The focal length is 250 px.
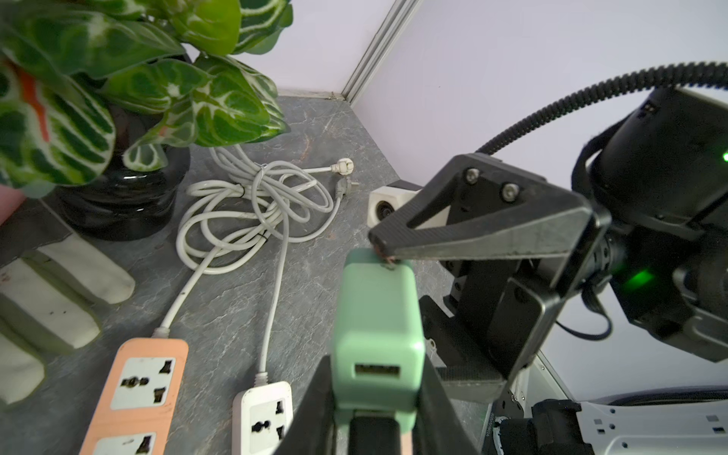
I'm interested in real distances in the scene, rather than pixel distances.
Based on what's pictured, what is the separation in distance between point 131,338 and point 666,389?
943mm

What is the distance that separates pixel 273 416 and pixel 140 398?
0.352 feet

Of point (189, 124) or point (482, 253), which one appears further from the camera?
point (189, 124)

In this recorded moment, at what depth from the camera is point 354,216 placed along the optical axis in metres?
0.493

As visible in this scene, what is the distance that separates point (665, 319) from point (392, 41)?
2.264 feet

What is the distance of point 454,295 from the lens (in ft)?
0.517

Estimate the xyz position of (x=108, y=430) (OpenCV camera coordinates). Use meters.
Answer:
(-0.186, 0.138, 0.183)

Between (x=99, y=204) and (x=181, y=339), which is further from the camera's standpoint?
(x=181, y=339)

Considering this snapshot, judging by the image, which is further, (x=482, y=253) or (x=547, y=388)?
(x=547, y=388)

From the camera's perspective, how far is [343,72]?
2.194 ft

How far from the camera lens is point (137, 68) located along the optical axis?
0.099 metres

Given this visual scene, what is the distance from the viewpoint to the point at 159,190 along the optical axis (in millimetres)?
228

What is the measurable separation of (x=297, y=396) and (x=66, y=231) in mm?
271

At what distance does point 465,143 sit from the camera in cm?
61.3

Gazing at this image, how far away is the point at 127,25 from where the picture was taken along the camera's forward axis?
10.0cm

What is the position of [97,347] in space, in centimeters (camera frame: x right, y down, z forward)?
(-23.2, 9.9, 21.9)

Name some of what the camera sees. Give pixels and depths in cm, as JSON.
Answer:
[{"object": "mint-green USB charger block", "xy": [376, 316], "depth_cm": 7.0}]

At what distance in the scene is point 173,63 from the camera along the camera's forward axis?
0.348 feet
